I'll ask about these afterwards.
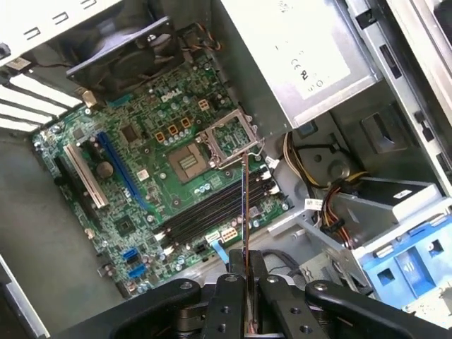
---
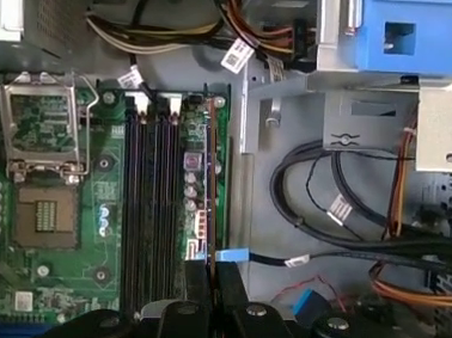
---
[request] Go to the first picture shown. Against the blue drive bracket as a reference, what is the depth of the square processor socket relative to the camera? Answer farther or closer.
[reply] farther
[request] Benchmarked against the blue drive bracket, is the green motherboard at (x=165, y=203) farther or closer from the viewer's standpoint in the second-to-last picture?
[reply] farther
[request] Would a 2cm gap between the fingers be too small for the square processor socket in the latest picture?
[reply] yes
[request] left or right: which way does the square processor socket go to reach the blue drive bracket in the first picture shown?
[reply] right
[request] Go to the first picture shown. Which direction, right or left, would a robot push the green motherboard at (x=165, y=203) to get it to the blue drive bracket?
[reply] right
